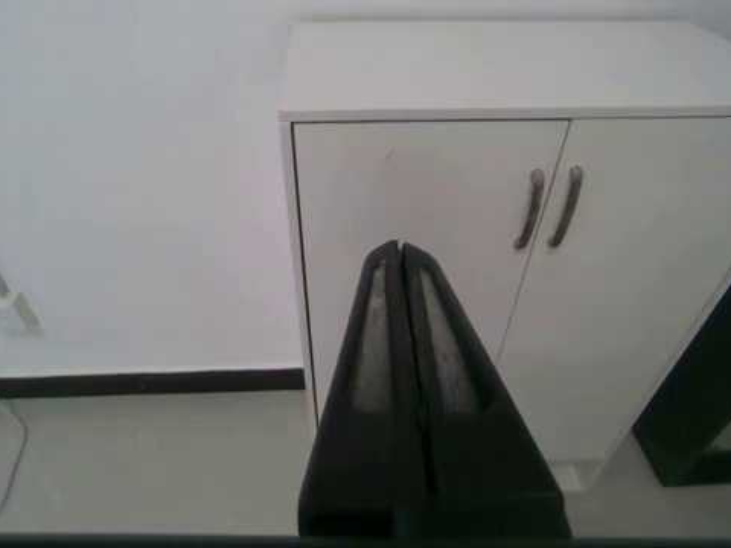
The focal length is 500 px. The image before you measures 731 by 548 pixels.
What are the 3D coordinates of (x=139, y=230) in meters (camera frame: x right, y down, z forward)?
(-0.345, -0.066, 0.758)

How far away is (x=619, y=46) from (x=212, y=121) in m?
0.483

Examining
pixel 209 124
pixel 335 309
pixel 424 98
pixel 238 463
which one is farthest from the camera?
pixel 238 463

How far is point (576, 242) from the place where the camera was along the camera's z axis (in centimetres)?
49.6

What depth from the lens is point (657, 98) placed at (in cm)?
41.6

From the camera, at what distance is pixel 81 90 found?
617mm

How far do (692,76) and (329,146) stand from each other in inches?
13.44

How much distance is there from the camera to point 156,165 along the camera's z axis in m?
0.689

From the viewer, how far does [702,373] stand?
2.547ft

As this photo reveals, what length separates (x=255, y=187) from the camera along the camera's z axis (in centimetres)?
72.1

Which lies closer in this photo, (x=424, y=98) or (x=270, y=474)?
(x=424, y=98)

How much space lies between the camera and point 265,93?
0.633 m

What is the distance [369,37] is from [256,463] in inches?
29.51

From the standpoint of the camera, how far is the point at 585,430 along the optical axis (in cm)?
74.7

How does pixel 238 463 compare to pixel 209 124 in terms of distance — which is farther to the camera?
pixel 238 463

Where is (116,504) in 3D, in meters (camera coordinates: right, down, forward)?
(-0.437, 0.405, 0.861)

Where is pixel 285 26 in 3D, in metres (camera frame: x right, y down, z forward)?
(-0.094, -0.289, 0.586)

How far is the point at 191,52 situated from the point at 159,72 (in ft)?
0.160

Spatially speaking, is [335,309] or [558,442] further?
[558,442]

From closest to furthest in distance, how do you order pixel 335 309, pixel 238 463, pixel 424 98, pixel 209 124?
pixel 424 98 → pixel 335 309 → pixel 209 124 → pixel 238 463

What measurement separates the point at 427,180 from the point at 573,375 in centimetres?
37.3

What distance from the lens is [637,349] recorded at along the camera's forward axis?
62.0 centimetres

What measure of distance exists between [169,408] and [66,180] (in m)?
0.504
